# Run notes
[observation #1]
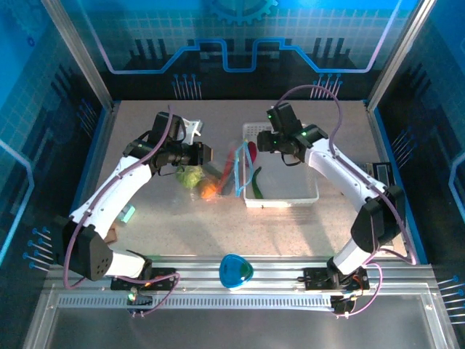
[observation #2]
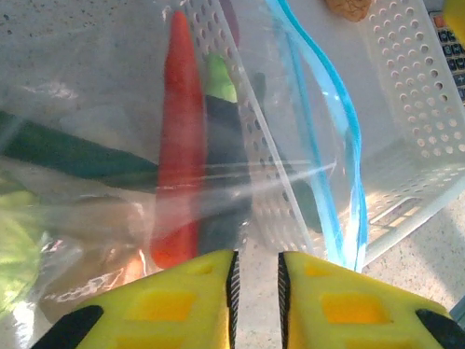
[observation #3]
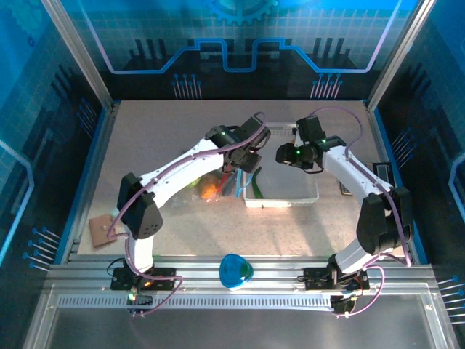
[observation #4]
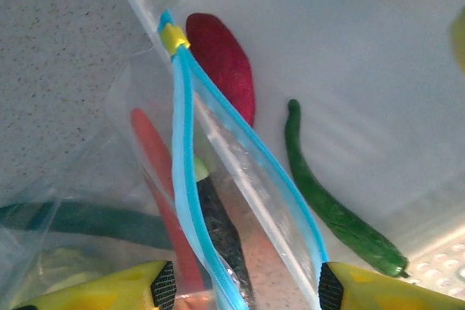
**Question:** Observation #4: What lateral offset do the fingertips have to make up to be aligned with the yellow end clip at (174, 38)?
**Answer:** left by 3.7 centimeters

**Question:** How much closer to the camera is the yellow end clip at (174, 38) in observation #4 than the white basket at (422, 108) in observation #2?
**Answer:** 27.6 centimeters

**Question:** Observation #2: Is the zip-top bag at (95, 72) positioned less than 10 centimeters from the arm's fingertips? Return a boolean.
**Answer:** false

